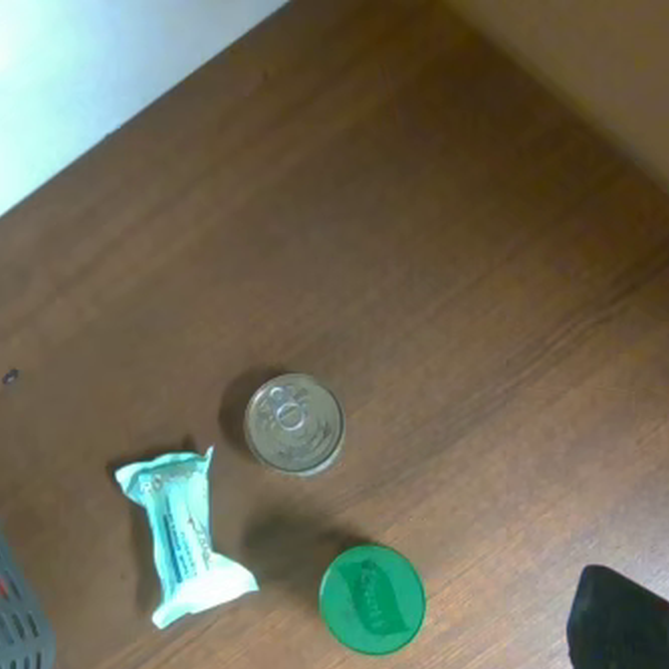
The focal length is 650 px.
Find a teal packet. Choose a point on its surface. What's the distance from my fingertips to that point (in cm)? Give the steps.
Where the fingertips would meet: at (241, 599), depth ≈ 9.5 cm
Teal packet: at (205, 579), depth ≈ 45.6 cm
Forward = object depth − fingertip depth = 45.6 − 9.5 = 36.1 cm
Right of the fingertips ≈ -2.6 cm
Down from the fingertips ≈ 11.9 cm
Straight-line distance = √(forward² + right² + down²) = √(36.1² + (-2.6)² + 11.9²) = 38.1 cm
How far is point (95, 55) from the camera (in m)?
0.55
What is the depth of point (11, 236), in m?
0.62
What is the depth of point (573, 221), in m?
0.53
